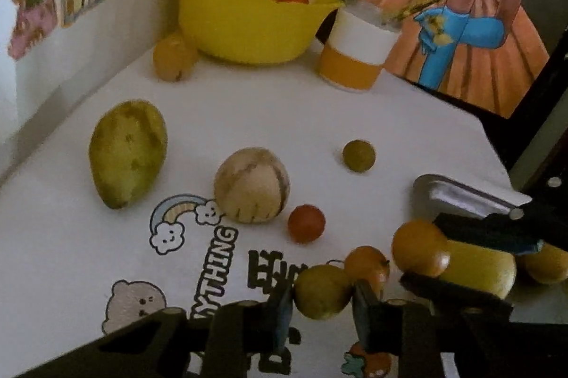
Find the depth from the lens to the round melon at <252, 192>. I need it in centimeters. 20.1 cm.
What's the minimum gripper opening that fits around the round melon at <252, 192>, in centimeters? 4.7 cm.
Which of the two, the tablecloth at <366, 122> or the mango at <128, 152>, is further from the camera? The tablecloth.
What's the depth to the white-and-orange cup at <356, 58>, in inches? 15.4 in.
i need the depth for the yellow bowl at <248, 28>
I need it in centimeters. 31.9 cm.
